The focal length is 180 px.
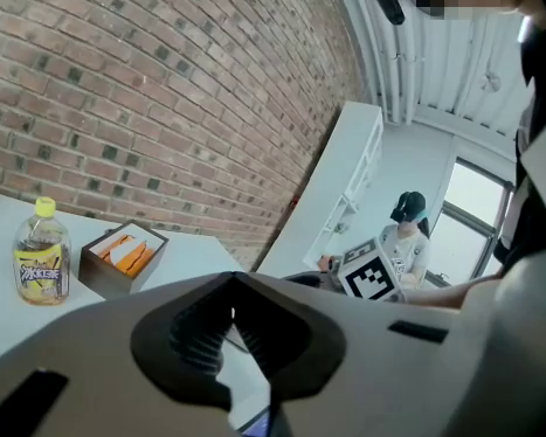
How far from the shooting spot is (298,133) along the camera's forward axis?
39.45 inches

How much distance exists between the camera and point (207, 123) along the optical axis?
1.826 ft

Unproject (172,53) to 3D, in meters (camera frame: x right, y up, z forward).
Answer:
(-0.285, 0.502, 0.330)

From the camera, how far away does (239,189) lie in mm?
873

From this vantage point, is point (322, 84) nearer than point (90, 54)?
No

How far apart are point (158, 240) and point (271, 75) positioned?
2.675ft

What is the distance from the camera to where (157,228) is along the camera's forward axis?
2.071 feet

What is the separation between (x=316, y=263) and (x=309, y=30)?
145.6cm

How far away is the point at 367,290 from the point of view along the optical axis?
0.727ft

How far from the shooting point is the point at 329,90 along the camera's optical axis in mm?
1020

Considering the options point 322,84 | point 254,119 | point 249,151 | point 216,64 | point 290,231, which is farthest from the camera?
point 290,231

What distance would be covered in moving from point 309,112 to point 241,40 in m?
0.621

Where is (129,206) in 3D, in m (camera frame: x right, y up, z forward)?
(-0.505, 0.026, 0.495)

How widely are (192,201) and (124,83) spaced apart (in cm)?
51.5

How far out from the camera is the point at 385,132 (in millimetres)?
1969

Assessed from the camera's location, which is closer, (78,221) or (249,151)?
(78,221)

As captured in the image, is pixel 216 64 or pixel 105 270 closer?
pixel 105 270

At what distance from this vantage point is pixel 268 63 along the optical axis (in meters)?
0.596

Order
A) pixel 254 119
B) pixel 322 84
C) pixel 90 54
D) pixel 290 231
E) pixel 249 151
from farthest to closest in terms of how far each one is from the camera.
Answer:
pixel 290 231 → pixel 322 84 → pixel 249 151 → pixel 254 119 → pixel 90 54

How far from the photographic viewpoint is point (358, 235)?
1.995 m

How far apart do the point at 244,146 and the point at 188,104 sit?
32.9cm

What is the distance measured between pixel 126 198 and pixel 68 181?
0.670 feet

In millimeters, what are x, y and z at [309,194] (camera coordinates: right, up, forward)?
(258, 164, 1251)
